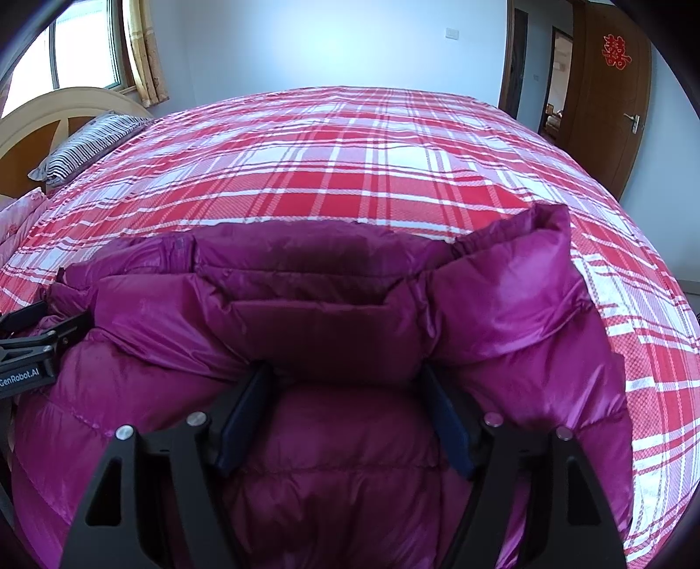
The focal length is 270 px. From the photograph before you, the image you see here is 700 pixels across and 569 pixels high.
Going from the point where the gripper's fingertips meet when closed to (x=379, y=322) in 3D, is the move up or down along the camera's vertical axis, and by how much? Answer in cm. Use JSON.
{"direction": "up", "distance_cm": 2.8}

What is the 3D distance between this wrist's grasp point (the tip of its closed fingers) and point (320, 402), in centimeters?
3.5

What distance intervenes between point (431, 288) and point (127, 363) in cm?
13.8

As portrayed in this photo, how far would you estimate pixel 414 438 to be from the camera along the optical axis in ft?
0.28

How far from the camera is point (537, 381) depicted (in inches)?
3.38

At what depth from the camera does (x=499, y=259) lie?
9.0cm

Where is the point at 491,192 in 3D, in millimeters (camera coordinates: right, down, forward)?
(146, -103, 219)

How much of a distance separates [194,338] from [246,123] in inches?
20.37

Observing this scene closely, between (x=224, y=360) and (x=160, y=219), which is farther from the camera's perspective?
(x=160, y=219)

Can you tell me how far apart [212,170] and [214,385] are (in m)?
0.28

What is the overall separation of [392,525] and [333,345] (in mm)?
70

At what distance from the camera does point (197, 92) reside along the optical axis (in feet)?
4.66

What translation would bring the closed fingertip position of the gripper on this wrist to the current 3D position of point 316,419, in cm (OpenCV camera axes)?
(-1.0, 0.7, -4.0)

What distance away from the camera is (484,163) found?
0.874 ft

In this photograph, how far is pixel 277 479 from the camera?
7.2 centimetres

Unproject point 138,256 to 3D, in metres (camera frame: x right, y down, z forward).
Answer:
(-0.104, -0.021, 0.106)

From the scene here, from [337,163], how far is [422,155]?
4.06 inches

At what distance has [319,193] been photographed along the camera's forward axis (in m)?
0.22

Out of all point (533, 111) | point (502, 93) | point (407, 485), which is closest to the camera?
point (407, 485)

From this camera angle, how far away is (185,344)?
94mm

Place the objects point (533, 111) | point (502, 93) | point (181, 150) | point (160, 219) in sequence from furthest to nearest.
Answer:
point (533, 111)
point (502, 93)
point (181, 150)
point (160, 219)

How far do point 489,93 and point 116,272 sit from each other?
2261mm

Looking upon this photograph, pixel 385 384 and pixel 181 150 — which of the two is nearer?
pixel 385 384

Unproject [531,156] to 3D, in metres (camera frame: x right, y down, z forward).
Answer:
(0.313, -0.234, 0.314)

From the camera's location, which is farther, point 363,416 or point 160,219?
point 160,219

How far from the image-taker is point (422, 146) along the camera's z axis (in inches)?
11.49

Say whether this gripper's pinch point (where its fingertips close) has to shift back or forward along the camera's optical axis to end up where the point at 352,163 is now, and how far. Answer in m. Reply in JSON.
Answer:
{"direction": "forward", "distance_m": 0.127}
